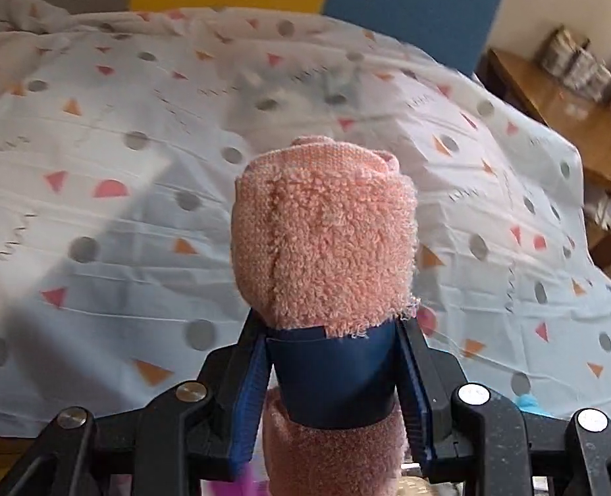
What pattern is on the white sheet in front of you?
Scattered geometric shapes and squiggles

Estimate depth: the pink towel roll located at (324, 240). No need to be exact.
About 11 centimetres.

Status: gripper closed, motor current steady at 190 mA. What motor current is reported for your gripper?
190 mA

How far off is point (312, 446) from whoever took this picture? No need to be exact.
About 11 centimetres.

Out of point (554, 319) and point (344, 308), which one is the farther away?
Point (554, 319).

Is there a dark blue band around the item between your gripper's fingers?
Yes, a dark blue band is wrapped around it.

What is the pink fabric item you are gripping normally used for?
Drying or wiping things

